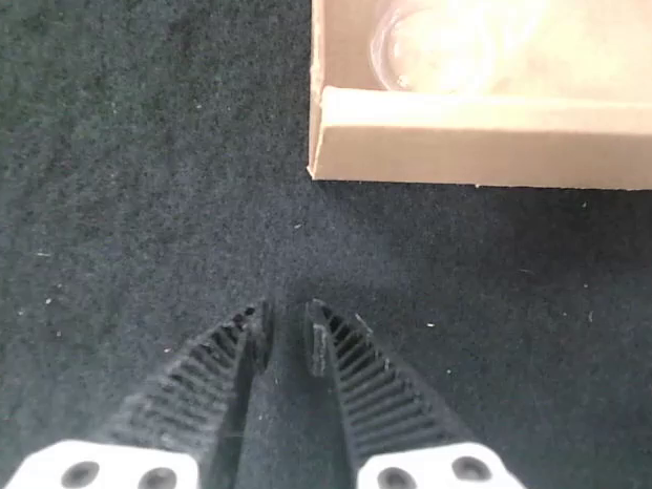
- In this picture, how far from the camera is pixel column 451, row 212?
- 14.2 centimeters
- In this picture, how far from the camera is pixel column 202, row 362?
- 9.9 centimeters
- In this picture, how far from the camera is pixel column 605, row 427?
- 13.7 centimeters
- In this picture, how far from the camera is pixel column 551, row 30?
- 14.3 centimeters
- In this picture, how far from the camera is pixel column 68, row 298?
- 13.4 centimeters
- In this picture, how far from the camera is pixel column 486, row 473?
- 7.6 centimeters
